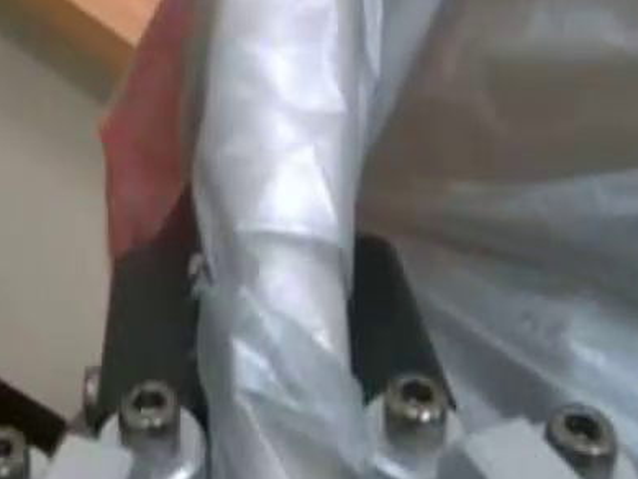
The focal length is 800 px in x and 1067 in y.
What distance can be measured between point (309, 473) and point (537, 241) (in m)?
0.099

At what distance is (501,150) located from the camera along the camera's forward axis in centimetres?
18.2

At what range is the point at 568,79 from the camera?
0.175 m

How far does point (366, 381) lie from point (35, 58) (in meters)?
0.296

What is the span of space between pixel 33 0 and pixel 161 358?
271 mm

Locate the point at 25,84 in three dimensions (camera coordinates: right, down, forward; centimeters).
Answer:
(-14.0, -5.6, 36.7)

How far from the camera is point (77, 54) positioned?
36.5 cm

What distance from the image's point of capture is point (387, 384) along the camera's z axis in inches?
4.41

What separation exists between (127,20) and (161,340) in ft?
0.919

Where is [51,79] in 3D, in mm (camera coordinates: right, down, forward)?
(-128, -57, 368)

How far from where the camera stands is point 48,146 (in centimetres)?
37.9

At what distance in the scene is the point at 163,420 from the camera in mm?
102

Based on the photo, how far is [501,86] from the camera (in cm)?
17.7

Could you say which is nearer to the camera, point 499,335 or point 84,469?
point 84,469

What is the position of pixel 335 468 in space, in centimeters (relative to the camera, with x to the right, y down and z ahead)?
(0.2, 2.1, 10.4)

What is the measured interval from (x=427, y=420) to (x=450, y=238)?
8.6 centimetres

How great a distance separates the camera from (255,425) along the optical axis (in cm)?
10.5

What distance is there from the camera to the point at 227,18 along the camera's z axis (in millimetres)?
122

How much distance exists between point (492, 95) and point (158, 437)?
104 millimetres
